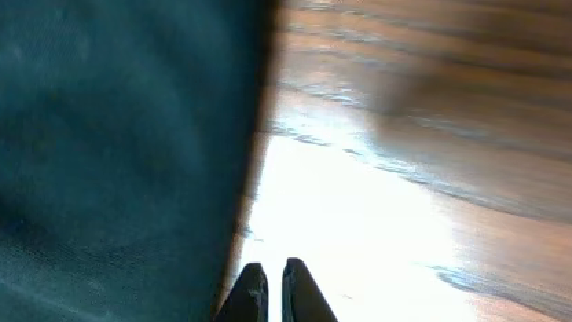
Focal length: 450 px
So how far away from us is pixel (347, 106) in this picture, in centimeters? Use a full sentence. Pixel (347, 106) is at a depth of 12.6 centimeters.
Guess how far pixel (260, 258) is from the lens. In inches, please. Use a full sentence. In this image, the depth of pixel (260, 258) is roughly 6.0 inches.
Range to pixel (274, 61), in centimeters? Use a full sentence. The depth of pixel (274, 61) is 13.0 centimeters.
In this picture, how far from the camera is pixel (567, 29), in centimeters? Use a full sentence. The distance from the camera to pixel (567, 29) is 10.2 centimeters.
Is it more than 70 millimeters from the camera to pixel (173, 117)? Yes.
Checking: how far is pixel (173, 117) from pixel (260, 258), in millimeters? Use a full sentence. The real-world distance between pixel (173, 117) and pixel (260, 258) is approximately 55 millimeters.
